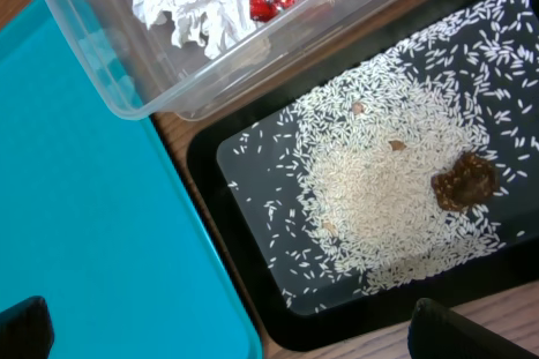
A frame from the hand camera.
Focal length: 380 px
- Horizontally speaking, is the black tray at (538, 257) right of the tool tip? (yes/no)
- yes
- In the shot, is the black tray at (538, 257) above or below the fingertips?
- above
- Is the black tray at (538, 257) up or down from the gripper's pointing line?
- down
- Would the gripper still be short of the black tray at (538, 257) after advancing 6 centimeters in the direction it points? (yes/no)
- yes
